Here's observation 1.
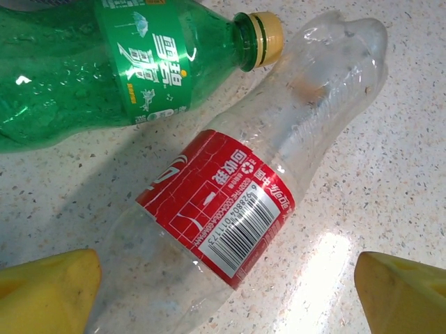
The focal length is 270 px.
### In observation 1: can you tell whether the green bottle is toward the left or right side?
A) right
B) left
B) left

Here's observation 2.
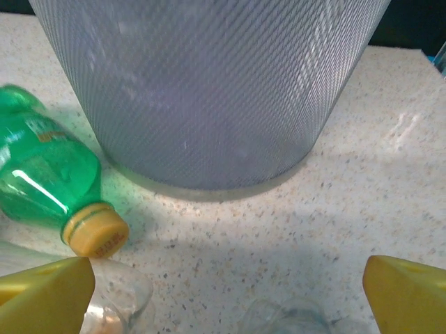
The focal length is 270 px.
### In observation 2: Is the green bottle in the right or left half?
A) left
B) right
A) left

